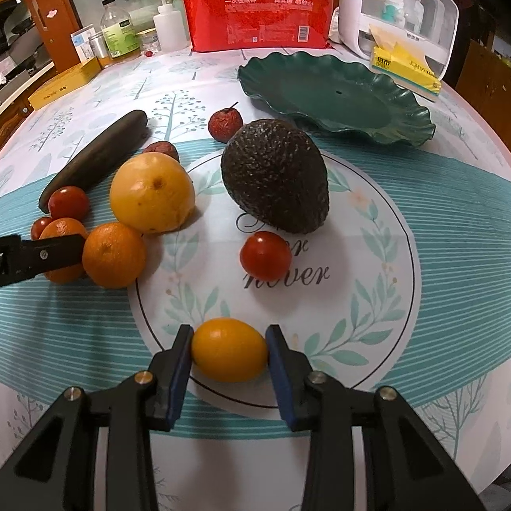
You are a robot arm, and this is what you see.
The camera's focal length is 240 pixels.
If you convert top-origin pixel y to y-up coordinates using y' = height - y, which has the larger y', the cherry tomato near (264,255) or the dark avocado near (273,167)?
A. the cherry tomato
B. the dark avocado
B
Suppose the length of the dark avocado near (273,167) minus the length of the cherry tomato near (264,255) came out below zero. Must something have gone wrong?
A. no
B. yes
B
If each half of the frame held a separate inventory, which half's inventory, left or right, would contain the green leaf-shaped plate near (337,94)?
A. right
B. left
A
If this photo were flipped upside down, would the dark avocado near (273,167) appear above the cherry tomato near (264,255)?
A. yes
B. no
B
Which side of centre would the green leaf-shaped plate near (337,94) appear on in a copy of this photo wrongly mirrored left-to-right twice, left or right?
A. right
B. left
A
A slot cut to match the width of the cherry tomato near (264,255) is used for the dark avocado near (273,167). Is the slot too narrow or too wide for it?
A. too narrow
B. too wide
A
